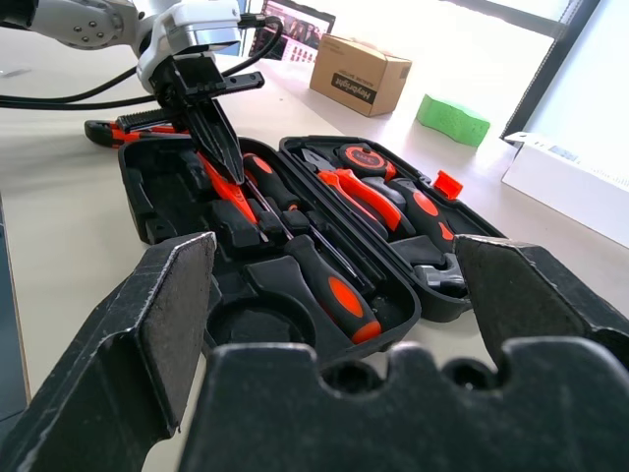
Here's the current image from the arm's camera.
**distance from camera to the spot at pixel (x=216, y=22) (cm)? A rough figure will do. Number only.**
27

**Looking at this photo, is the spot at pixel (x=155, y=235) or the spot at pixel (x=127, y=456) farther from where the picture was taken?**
spot at pixel (x=155, y=235)

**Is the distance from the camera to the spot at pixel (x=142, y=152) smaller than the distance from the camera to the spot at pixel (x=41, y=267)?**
No

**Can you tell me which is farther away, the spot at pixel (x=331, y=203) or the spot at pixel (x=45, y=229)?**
spot at pixel (x=331, y=203)

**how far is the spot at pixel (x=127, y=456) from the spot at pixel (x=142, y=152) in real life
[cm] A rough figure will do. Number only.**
29

